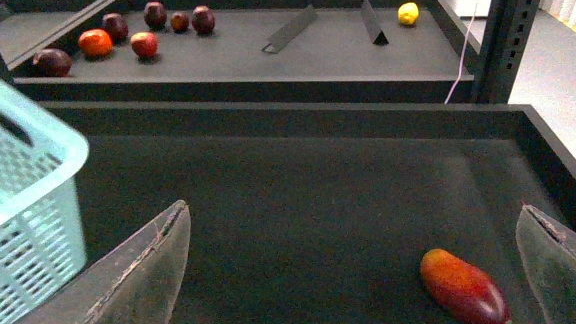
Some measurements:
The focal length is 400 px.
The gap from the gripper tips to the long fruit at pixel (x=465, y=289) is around 0.447 m.
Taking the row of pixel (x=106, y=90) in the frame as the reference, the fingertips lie below it.
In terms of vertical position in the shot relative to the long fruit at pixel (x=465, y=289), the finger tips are further up.
